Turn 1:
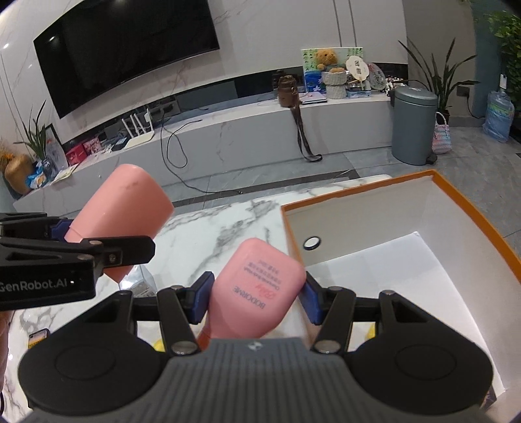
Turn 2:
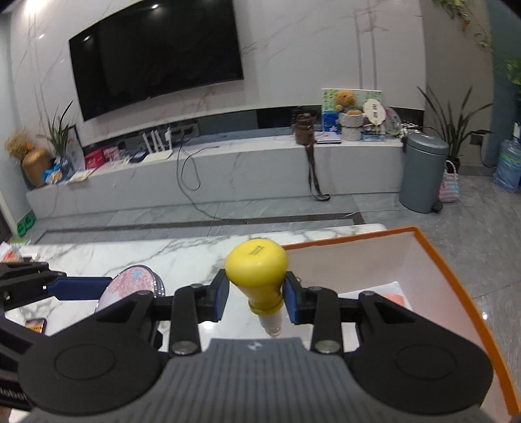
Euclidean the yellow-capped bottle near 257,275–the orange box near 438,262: 24.5 centimeters
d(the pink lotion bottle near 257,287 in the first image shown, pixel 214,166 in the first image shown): 131.1 centimeters
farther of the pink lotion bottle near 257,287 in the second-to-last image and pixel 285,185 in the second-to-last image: Pixel 285,185 in the second-to-last image
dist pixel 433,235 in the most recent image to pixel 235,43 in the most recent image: 143.1 centimeters
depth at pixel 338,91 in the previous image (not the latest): 116.8 centimeters
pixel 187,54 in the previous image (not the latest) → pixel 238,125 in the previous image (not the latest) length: 50.5 centimeters
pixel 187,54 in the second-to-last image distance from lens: 106.0 centimeters
